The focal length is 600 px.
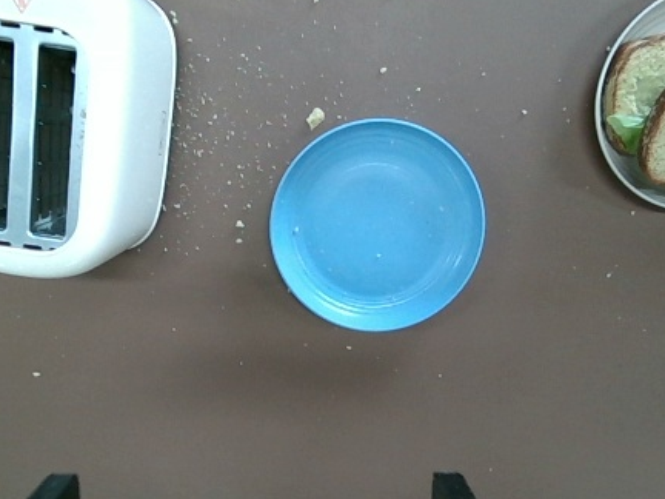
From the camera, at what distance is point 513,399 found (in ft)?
2.032

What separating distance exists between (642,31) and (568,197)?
15.7 cm

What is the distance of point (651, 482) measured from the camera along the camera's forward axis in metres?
0.646

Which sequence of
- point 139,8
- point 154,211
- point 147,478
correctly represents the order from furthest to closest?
point 147,478 → point 154,211 → point 139,8

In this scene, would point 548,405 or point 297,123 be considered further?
point 548,405

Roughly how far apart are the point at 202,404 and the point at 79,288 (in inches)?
6.68

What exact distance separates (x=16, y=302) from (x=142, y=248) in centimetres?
14.1

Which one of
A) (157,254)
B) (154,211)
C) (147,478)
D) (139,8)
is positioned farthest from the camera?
(147,478)

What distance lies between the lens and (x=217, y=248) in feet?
1.876

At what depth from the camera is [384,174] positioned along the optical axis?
56.2cm

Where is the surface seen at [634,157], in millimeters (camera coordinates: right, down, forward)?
(279, -84, 568)

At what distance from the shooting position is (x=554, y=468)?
638mm

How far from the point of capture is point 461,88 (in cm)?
55.6

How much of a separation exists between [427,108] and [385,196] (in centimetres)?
8.9

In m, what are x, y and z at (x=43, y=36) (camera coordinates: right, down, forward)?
(-0.189, -0.139, 0.379)

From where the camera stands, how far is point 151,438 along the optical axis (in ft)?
1.991

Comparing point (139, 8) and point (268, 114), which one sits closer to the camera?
point (139, 8)

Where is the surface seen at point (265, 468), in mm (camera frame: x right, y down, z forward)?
(-71, 232, 621)

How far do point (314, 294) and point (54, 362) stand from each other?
10.81 inches

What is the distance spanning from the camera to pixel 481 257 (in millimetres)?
589

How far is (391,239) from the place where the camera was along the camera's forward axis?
57.5 centimetres

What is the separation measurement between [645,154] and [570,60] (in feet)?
0.358

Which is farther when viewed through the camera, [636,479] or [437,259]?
[636,479]
